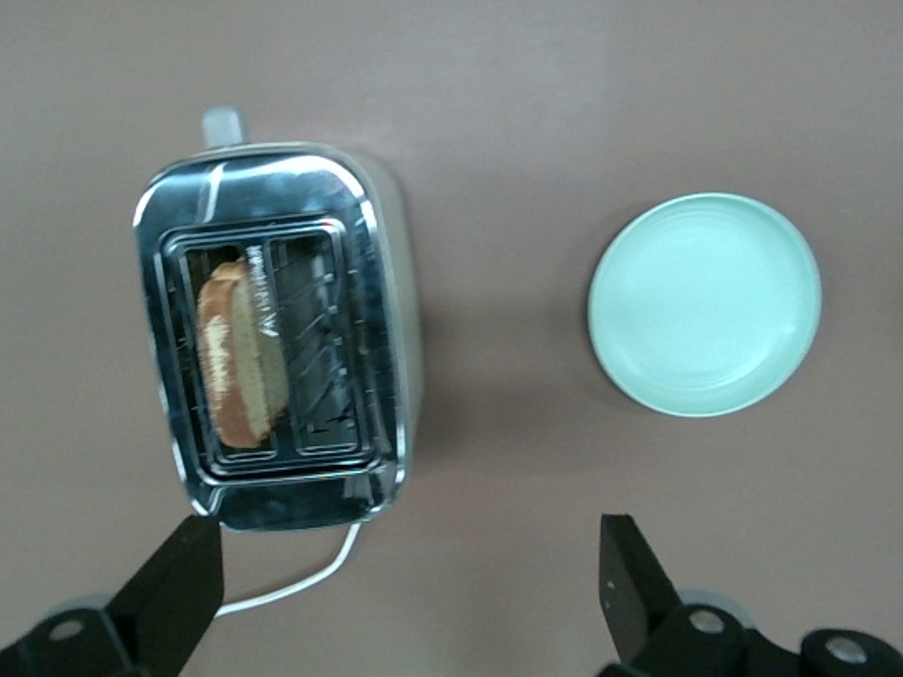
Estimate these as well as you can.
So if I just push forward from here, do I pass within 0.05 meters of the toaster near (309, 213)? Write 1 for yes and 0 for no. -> 0
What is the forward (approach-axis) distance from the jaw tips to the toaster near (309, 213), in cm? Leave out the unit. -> 22.5
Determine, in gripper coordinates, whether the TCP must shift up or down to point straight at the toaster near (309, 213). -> up
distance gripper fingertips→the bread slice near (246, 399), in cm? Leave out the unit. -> 22.4
